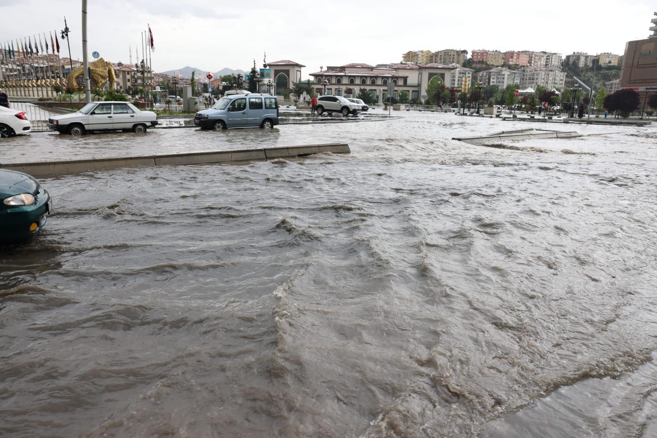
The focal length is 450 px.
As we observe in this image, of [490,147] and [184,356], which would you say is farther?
[490,147]

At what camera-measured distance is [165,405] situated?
2768 millimetres

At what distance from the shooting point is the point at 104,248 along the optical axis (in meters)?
5.50

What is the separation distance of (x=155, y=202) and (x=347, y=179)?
14.7 ft

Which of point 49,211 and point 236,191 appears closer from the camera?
point 49,211

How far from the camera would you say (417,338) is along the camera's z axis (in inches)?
142

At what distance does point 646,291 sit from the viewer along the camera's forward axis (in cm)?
464

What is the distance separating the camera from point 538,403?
9.45 feet

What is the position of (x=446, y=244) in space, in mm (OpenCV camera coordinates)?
(1564, 337, 5996)

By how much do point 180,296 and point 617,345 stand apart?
3.76 meters

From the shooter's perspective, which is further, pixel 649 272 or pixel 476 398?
pixel 649 272

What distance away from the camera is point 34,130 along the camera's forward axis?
1948cm

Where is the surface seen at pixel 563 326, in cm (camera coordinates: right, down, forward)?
(200, 92, 385)

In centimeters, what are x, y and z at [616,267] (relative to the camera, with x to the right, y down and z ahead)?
(341, 57, 536)

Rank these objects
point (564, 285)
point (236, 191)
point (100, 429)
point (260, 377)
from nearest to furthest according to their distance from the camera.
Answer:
point (100, 429)
point (260, 377)
point (564, 285)
point (236, 191)

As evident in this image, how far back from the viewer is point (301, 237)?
6.13 metres

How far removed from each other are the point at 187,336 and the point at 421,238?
3620 mm

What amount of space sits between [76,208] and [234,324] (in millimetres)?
5019

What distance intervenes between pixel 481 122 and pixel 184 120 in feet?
84.0

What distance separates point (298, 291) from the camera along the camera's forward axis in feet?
14.5

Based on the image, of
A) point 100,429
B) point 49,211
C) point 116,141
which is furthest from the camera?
point 116,141

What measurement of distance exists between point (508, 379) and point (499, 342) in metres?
0.49

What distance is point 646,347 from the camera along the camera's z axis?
358cm
